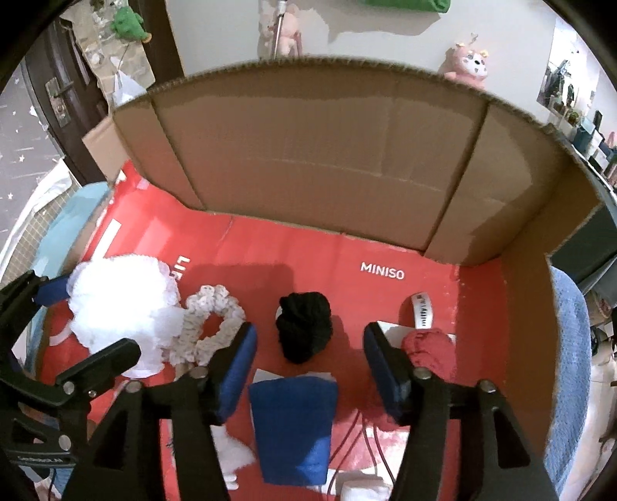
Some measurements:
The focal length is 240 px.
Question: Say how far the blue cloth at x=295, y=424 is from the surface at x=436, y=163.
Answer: 17.2 centimetres

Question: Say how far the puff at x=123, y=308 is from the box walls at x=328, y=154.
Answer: 16.3 centimetres

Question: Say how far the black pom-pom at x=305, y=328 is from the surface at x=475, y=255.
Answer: 14.4 centimetres

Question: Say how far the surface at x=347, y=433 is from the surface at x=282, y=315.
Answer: 9.0 centimetres

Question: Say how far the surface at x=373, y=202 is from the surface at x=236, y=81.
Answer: 11.7 centimetres

